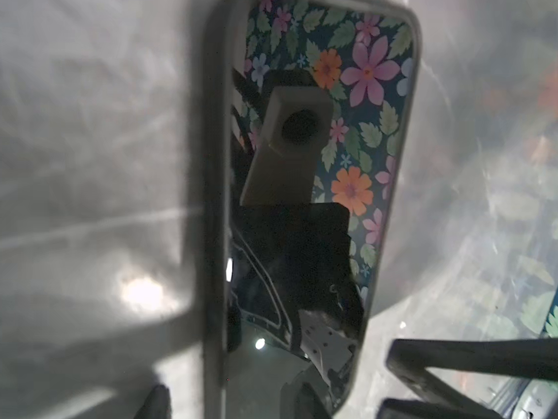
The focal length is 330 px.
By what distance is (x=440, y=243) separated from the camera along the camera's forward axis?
0.204 meters

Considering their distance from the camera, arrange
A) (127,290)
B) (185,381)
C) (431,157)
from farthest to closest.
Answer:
(431,157)
(185,381)
(127,290)

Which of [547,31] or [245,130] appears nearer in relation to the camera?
[245,130]

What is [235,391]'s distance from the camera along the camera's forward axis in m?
0.100

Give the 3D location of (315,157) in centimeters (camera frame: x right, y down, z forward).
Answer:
(1.0, -1.4, 9.8)

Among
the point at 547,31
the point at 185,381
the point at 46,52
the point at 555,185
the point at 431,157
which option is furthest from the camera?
the point at 555,185

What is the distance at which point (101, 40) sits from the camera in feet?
0.195

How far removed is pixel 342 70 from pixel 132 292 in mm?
79

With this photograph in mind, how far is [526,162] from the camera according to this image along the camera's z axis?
26.8cm

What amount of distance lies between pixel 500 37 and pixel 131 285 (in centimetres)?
19.7

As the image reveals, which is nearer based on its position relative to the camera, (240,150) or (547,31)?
(240,150)

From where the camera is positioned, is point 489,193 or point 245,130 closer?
point 245,130

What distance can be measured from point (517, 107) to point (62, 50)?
0.246m

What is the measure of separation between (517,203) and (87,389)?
313 mm

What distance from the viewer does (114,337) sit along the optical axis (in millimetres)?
79

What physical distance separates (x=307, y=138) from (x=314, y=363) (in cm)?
7.6

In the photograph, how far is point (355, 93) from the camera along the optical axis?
100mm

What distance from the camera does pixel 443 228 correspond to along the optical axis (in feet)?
0.658

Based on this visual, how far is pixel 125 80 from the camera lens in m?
0.064

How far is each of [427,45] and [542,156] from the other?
0.216m

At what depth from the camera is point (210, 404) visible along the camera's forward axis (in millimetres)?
103

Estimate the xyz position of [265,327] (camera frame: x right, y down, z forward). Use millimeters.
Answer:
(-5, 34, 101)

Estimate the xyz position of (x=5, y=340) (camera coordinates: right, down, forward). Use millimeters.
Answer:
(-57, 26, 61)
